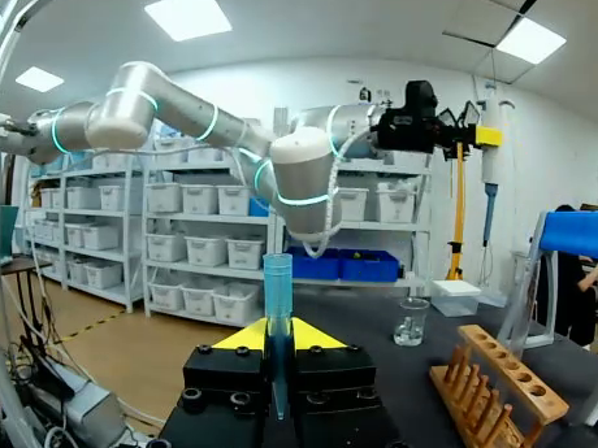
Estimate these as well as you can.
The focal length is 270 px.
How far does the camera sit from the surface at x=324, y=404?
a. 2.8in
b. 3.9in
a.
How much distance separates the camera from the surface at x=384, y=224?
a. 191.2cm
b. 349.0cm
a.
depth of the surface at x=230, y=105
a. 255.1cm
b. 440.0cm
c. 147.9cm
a.
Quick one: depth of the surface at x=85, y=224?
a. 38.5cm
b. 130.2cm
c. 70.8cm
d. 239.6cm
d.
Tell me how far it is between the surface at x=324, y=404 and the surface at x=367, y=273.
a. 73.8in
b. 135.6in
a.
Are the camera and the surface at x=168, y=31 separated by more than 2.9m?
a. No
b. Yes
a.
